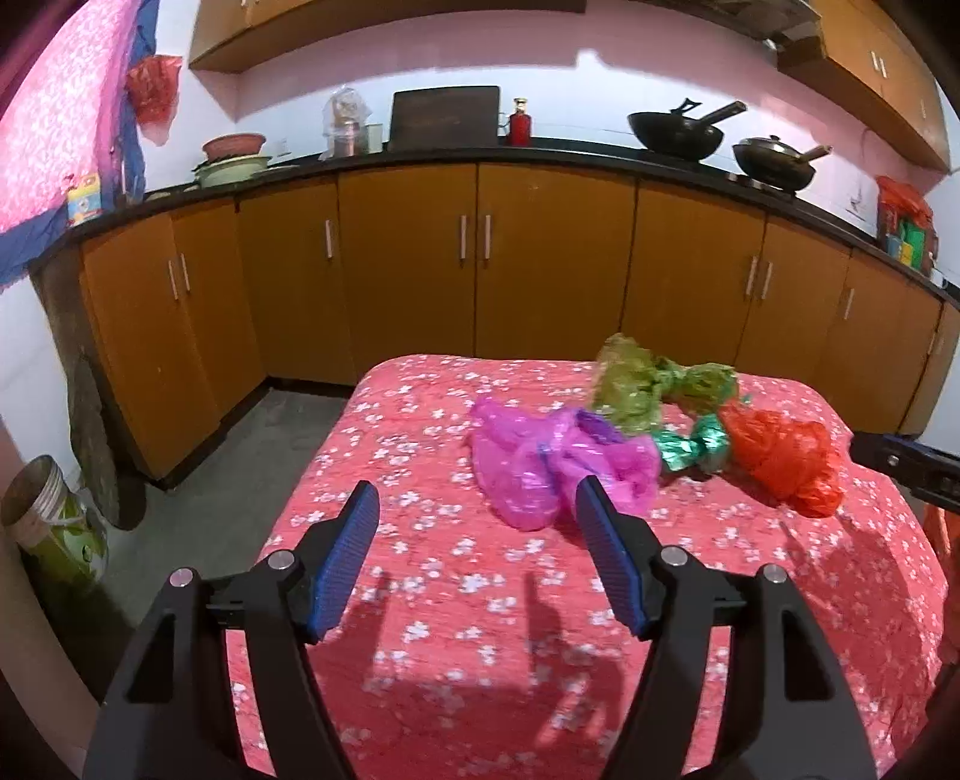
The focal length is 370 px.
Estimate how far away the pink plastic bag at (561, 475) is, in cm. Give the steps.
Actual span ≈ 6.1 cm
Edges: (557, 516), (569, 408)
Apparent span = √((569 - 557)² + (516 - 408)²) = 109 px
Depth = focal length × actual span / apparent span = 370 × 6.1 / 109 = 20.7 cm
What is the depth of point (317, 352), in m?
1.099
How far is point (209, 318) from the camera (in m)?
0.869
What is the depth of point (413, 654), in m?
0.135
